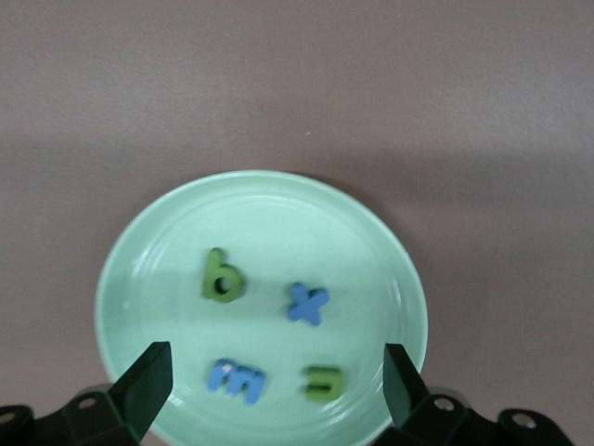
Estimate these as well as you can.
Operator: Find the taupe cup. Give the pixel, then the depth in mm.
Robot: no taupe cup in this image
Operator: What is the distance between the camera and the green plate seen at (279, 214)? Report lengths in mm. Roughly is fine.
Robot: ~220 mm
